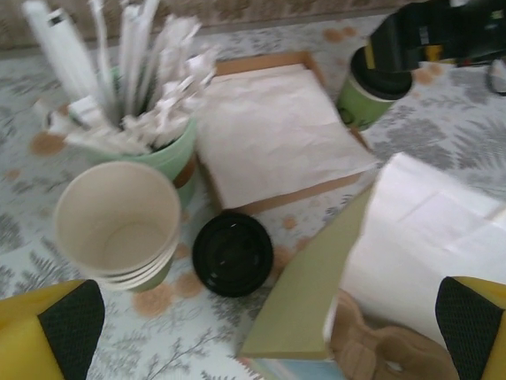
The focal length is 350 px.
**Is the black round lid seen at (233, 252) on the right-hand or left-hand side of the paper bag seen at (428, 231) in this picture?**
left

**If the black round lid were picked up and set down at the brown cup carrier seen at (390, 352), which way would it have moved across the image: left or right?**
right

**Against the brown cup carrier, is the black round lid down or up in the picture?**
up

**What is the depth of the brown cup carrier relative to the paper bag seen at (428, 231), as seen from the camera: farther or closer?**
farther

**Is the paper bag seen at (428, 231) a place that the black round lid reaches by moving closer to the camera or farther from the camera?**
closer

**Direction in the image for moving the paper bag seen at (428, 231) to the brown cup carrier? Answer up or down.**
down

